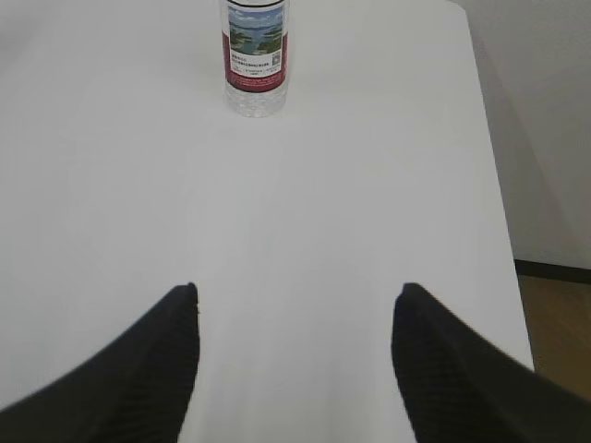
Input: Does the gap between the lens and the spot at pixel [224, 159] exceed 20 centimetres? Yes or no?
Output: yes
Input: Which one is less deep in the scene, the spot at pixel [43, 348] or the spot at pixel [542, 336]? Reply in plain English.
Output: The spot at pixel [43, 348] sits closer.
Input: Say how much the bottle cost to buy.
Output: Can't tell from the photo.
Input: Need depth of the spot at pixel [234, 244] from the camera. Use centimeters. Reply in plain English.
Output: Its depth is about 35.2 centimetres.
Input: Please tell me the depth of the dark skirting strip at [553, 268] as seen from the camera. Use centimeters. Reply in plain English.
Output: Close to 116.4 centimetres.
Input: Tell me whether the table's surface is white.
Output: Yes, it's white.
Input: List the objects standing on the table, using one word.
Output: Bottle
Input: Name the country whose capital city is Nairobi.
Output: Nairobi is the capital of Kenya.
